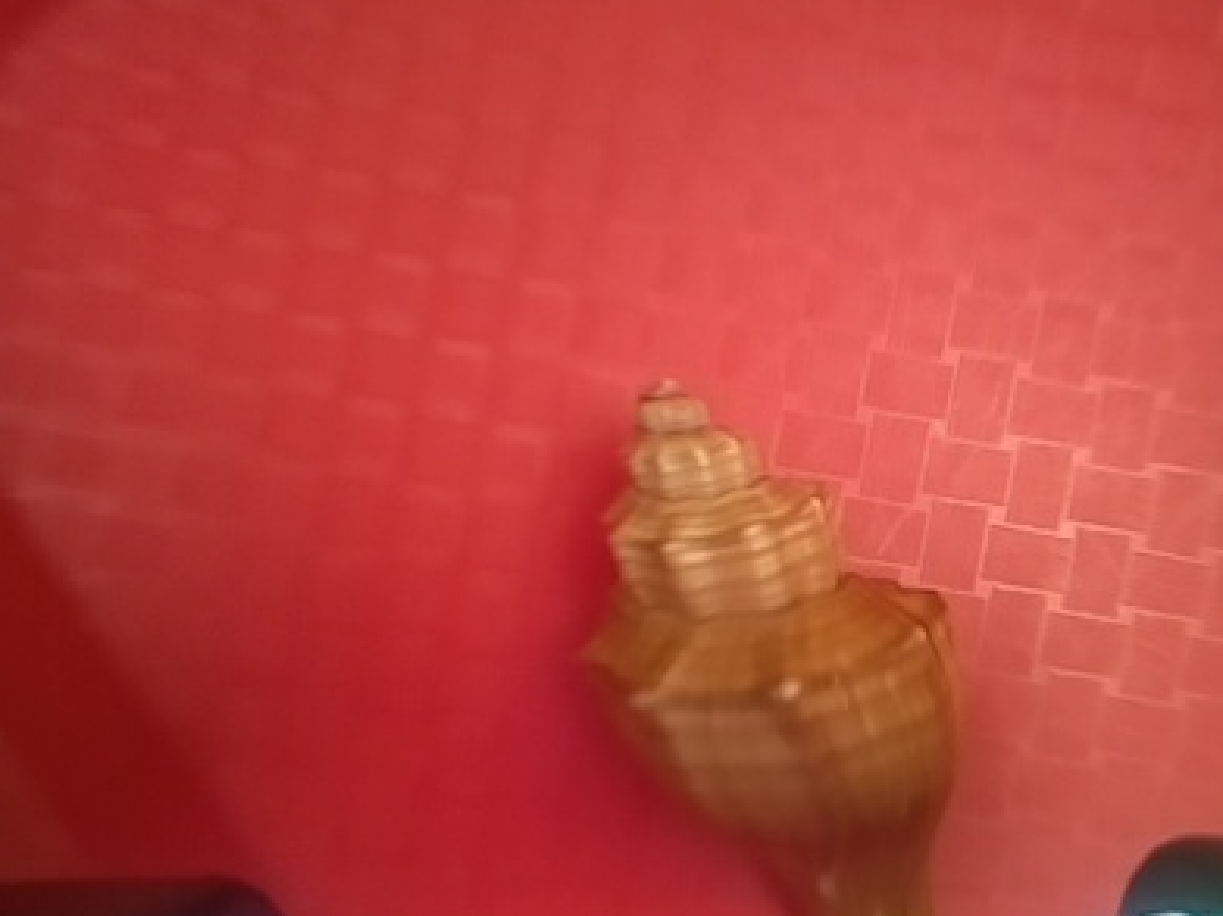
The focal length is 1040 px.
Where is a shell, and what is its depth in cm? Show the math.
Location: (789, 714)
Opposite edges: (721, 824), (950, 650)
Apparent size = sqrt((950 - 721)^2 + (824 - 650)^2) = 288 px
Actual size ≈ 2.8 cm
Distance = focal length * actual size / apparent size = 1040 * 2.8 / 288 = 10.1 cm
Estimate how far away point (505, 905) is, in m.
0.117
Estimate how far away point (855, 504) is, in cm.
11.6
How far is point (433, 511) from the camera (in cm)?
11.5
